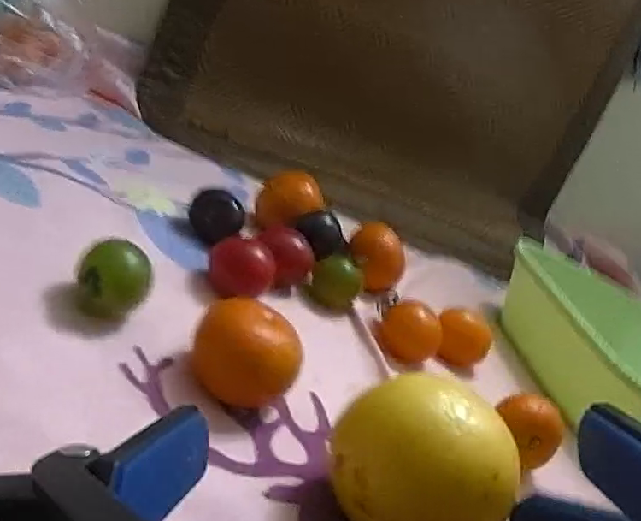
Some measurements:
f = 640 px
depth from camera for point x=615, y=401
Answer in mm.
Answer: 313
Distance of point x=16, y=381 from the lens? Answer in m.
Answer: 0.178
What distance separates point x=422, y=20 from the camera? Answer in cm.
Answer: 45.5
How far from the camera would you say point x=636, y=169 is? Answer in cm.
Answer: 61.0
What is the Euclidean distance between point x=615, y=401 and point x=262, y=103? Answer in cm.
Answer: 32.1
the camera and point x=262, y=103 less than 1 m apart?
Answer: yes
